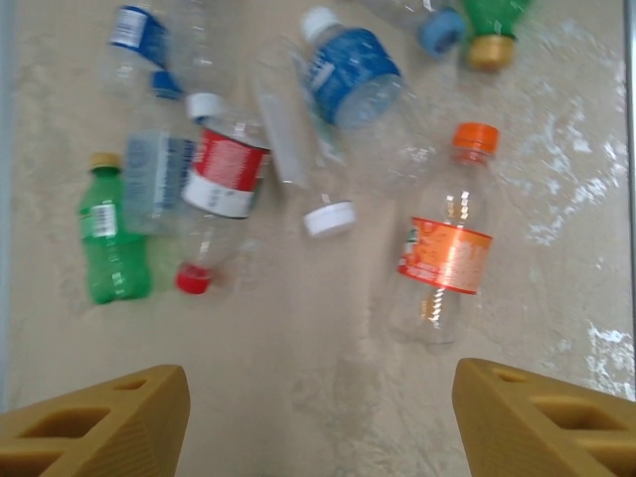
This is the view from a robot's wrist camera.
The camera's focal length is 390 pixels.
<question>If the green bottle located at [112, 238] were moved to the other side of the orange-labelled bottle located at [445, 252], which way would it travel in the picture, right or left?</question>
<answer>right</answer>
<question>Reading the picture like a line of English text, which of the red-labelled bottle located at [224, 178] or the orange-labelled bottle located at [445, 252] would you reach first?</question>
<answer>the red-labelled bottle</answer>
<question>After a horizontal flip of this photo, the red-labelled bottle located at [224, 178] would be on which side of the gripper: left or right?</question>
<answer>right</answer>
<question>Would it be a mistake to say the orange-labelled bottle located at [445, 252] is farther from the camera than the green bottle located at [112, 238]?</question>
<answer>yes</answer>
